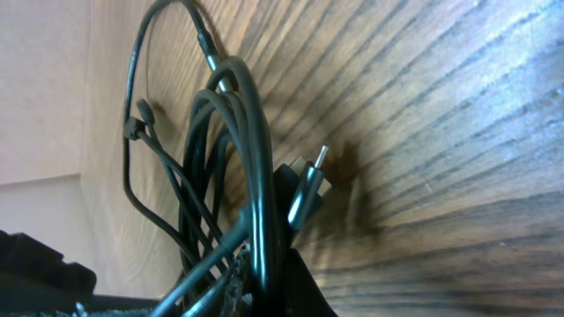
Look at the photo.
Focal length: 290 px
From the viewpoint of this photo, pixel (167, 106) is 0.226 metres away.
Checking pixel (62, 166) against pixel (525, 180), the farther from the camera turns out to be pixel (62, 166).
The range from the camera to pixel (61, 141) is 0.614 metres.
